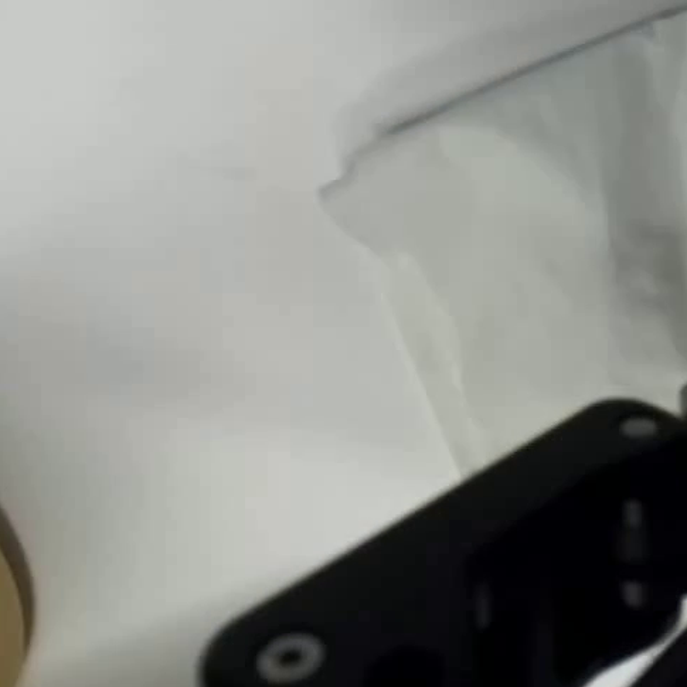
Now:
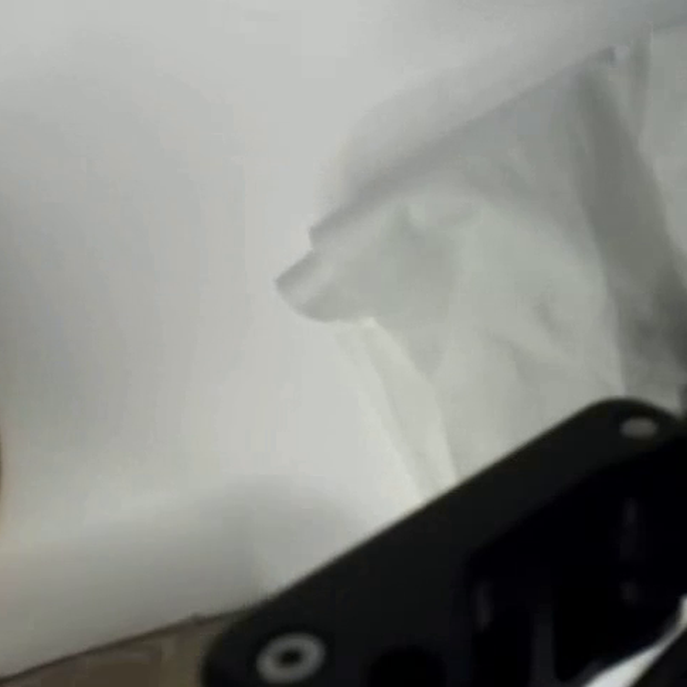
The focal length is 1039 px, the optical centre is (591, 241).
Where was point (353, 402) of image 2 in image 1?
[356, 500]
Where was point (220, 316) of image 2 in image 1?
[225, 440]
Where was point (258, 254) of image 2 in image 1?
[255, 383]
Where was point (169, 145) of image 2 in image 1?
[160, 297]
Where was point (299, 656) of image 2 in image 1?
on the gripper
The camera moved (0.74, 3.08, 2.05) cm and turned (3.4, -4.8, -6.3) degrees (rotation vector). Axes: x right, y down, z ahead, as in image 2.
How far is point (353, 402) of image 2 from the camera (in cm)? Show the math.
In image 1: (356, 500)
Lens distortion: small
With the camera's turn undone = (356, 500) rotated by (-3.4, 4.8, 6.3) degrees = (413, 539)
Shift in y = 539 - 402 = 137 px
Pixels from centre = 539 - 241 = 298 px
Depth = (focal length * move down - pixels from centre * move ahead) / shift = (1039 * 3.08 - 298 * 2.05) / 137 = (3200.12 - 610.9) / 137 = 2589.22 / 137 = 18.9 cm
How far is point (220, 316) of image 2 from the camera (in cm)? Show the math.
In image 1: (225, 440)
Lens distortion: small
With the camera's turn undone = (225, 440) rotated by (-3.4, 4.8, 6.3) degrees = (294, 462)
Shift in y = 462 - 316 = 146 px
Pixels from centre = 462 - 241 = 221 px
Depth = (focal length * move down - pixels from centre * move ahead) / shift = (1039 * 3.08 - 221 * 2.05) / 146 = (3200.12 - 453.05) / 146 = 2747.07 / 146 = 18.8 cm
